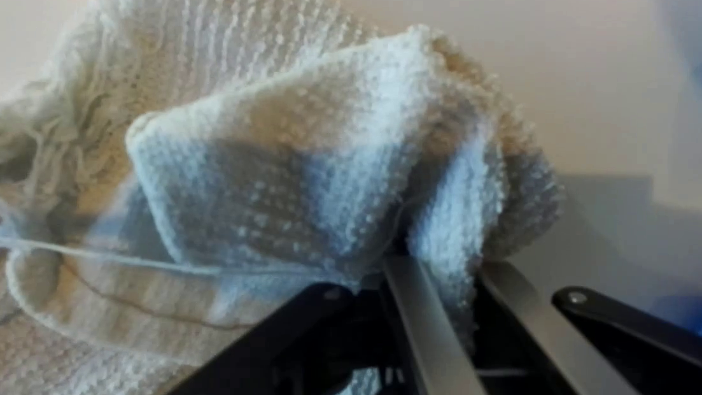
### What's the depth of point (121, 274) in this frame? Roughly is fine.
Approximately 15 centimetres.

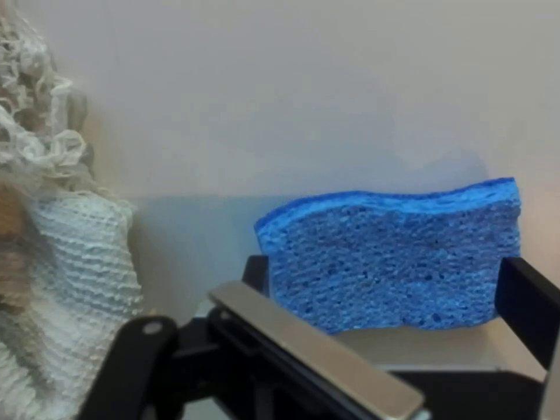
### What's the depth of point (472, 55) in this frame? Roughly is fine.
Approximately 17 centimetres.

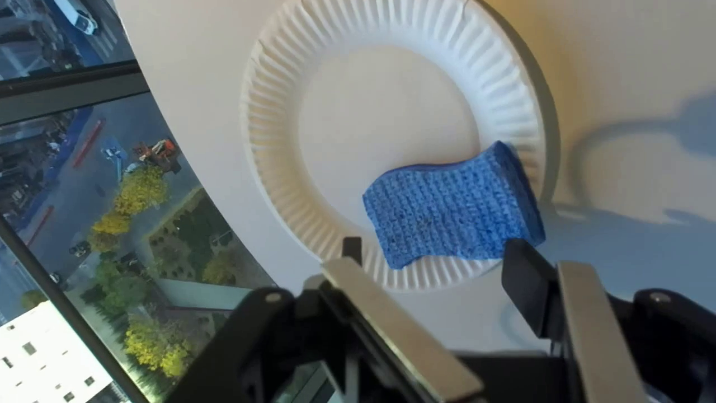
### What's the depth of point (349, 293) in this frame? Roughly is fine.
Approximately 11 centimetres.

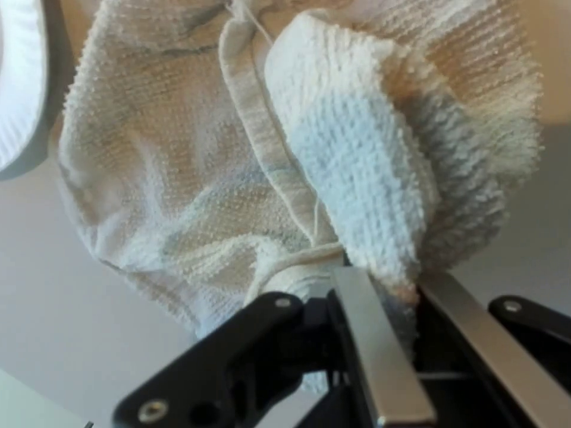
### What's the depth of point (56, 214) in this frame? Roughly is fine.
Approximately 32 centimetres.

